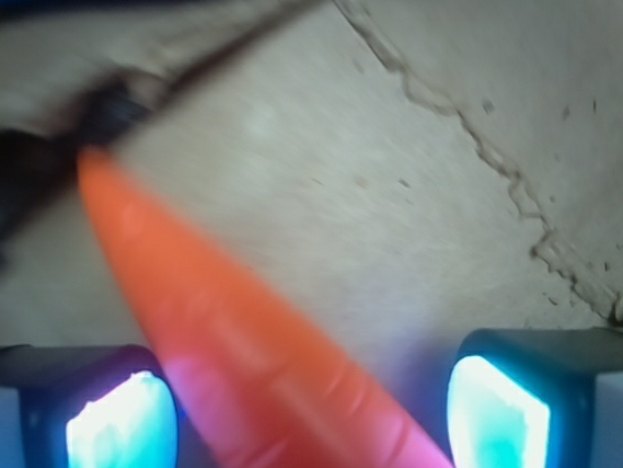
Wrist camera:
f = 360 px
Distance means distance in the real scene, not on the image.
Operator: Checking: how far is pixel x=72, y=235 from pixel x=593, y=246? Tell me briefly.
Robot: The estimated distance from pixel x=593, y=246 to pixel x=72, y=235 is 4.4in.
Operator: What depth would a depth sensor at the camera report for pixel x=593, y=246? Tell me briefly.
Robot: The estimated depth of pixel x=593, y=246 from the camera is 3.0in.
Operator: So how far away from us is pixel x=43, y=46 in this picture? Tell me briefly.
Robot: Pixel x=43, y=46 sits 3.0in from the camera.
